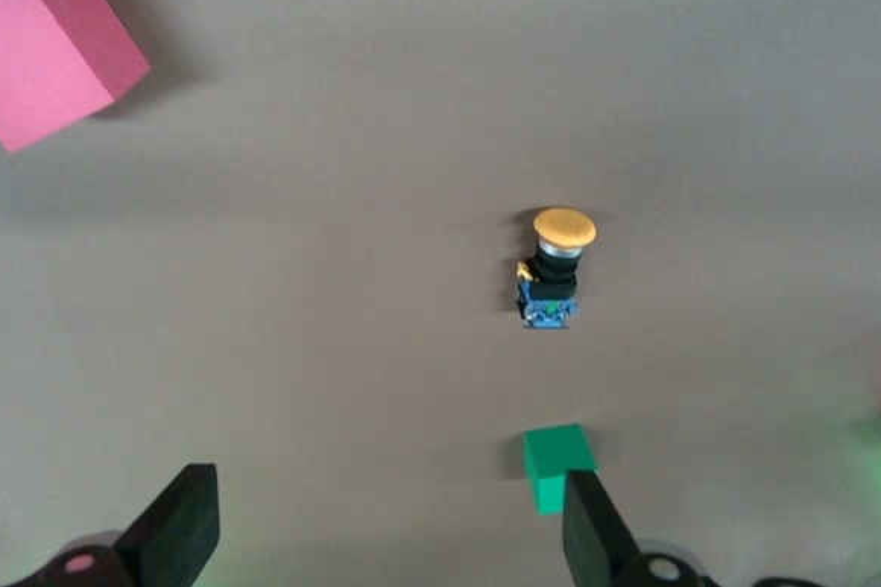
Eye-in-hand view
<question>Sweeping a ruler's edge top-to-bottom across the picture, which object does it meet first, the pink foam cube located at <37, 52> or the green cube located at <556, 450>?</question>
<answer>The pink foam cube</answer>
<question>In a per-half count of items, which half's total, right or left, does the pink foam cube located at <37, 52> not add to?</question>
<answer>Right</answer>
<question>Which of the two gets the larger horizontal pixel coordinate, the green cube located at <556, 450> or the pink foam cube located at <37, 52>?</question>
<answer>The green cube</answer>
